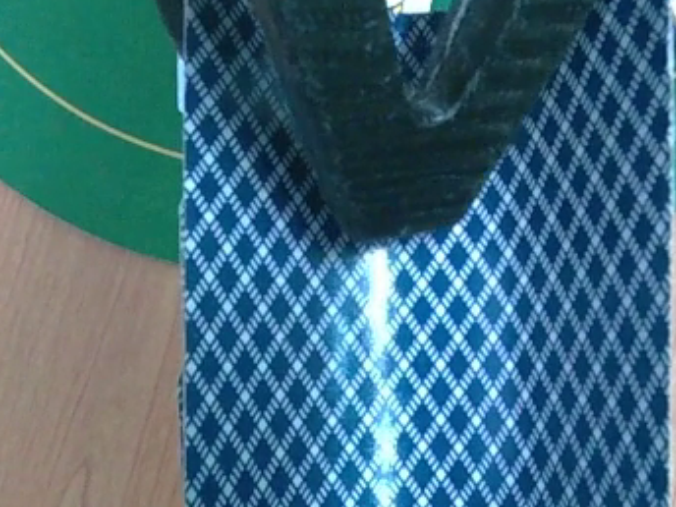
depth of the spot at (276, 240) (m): 0.079
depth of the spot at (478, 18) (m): 0.071
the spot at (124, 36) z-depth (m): 0.283
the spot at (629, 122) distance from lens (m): 0.072
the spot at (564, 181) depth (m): 0.076
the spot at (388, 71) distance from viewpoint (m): 0.069
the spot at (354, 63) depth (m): 0.067
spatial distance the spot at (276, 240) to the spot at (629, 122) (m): 0.037
